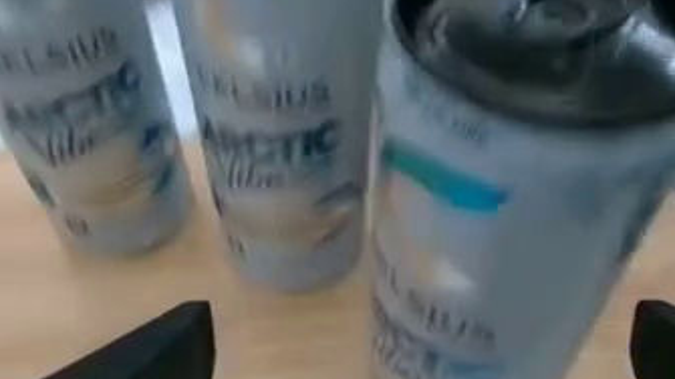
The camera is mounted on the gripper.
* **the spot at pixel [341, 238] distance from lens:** 23 cm
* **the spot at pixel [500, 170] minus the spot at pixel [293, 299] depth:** -15 cm
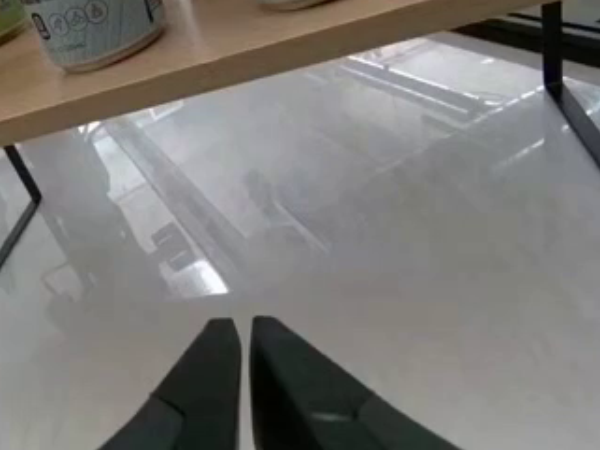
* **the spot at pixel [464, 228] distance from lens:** 35 cm
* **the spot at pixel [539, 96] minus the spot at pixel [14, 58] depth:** 12 cm
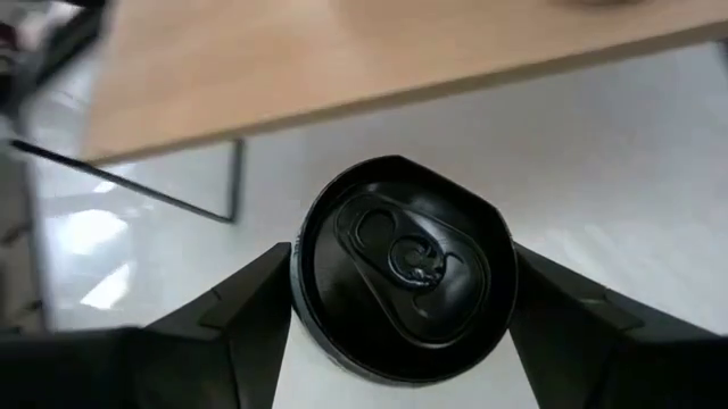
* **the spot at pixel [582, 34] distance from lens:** 14 cm
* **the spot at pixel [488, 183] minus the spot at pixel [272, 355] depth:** 20 cm
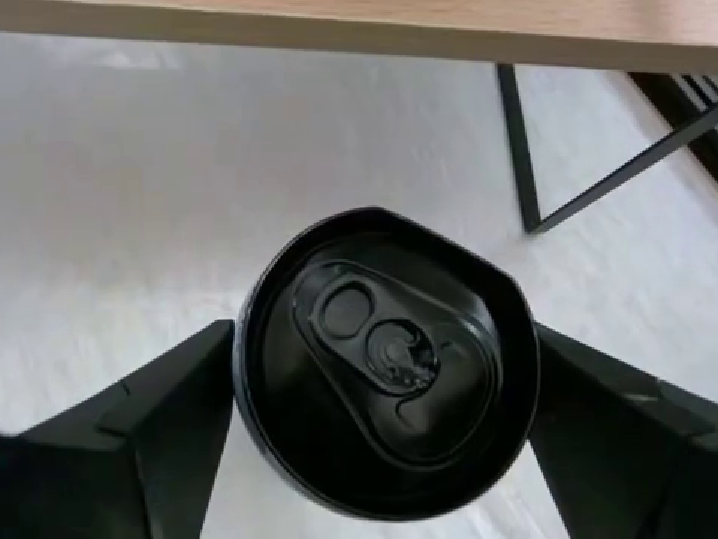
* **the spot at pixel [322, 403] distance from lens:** 8 cm
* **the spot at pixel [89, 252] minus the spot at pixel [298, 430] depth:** 15 cm
